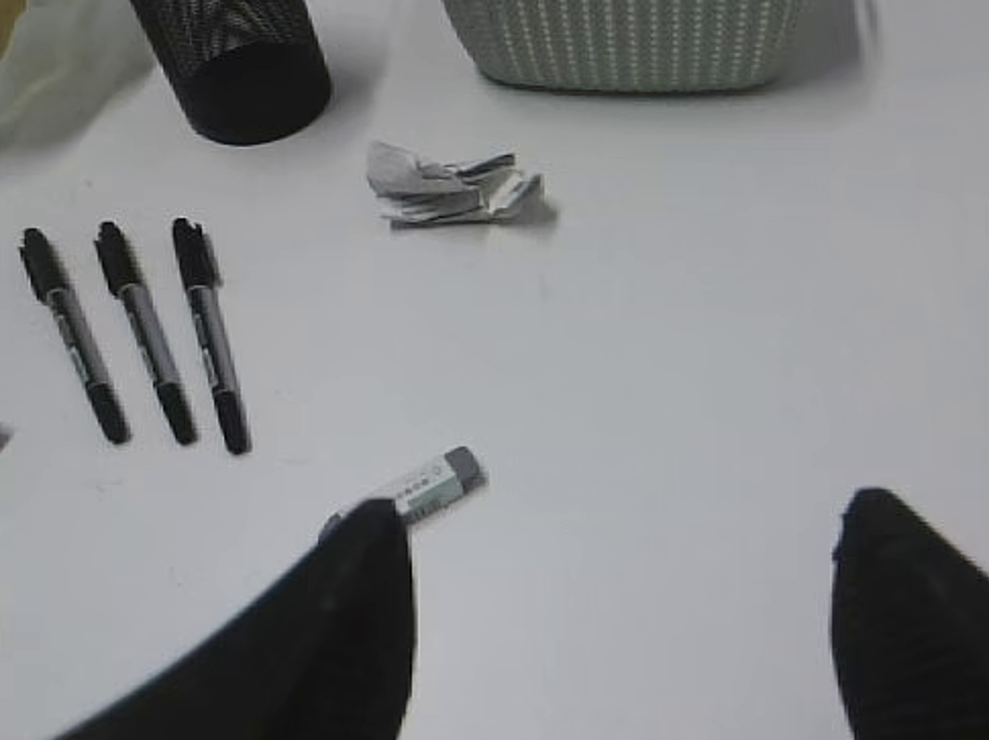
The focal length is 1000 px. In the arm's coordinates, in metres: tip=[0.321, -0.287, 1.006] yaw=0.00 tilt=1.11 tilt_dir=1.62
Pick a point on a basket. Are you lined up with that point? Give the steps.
Basket: at (641, 5)
Going straight down, the gripper lands: below the image
Offset right in the image: about 0.000 m
Offset up in the image: about 0.372 m
Image right, in the arm's axes = (cos(yaw), sin(yaw)) = (cos(0.00), sin(0.00)) = (1.000, 0.000)
Image up, in the arm's axes = (-sin(yaw), cos(yaw)) = (0.000, 1.000)
Move = offset right * image right + offset up * image up = 0.000 * (1.000, 0.000) + 0.372 * (0.000, 1.000) = (0.000, 0.372) m
New position = tip + move = (0.321, -0.287) + (0.000, 0.372) = (0.321, 0.085) m
Length of the move = sqrt(0.000^2 + 0.372^2) = 0.372 m
Lined up (within 0.02 m)? 0.372 >= 0.02, so no
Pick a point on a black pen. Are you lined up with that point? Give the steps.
Black pen: at (51, 290)
Going straight down, the gripper lands: below the image
Offset right in the image: about -0.264 m
Offset up in the image: about 0.252 m
Image right, in the arm's axes = (cos(yaw), sin(yaw)) = (cos(0.00), sin(0.00)) = (1.000, 0.000)
Image up, in the arm's axes = (-sin(yaw), cos(yaw)) = (0.000, 1.000)
Move = offset right * image right + offset up * image up = -0.264 * (1.000, 0.000) + 0.252 * (0.000, 1.000) = (-0.264, 0.252) m
New position = tip + move = (0.321, -0.287) + (-0.264, 0.252) = (0.057, -0.035) m
Length of the move = sqrt((-0.264)^2 + 0.252^2) = 0.365 m
Lined up (within 0.02 m)? 0.365 >= 0.02, so no
